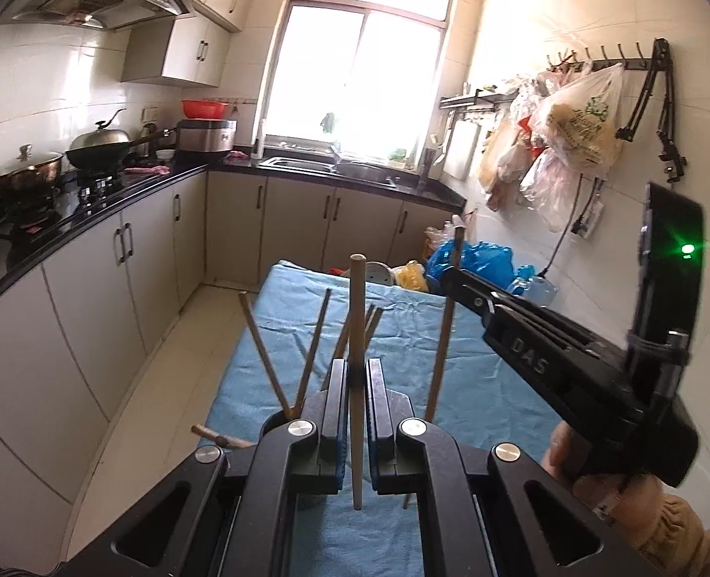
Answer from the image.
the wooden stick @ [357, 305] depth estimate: 112 mm
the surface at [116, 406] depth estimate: 836 mm
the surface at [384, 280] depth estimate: 1064 mm
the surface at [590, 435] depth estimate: 73 mm
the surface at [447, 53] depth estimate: 1538 mm
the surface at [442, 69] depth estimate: 1604 mm
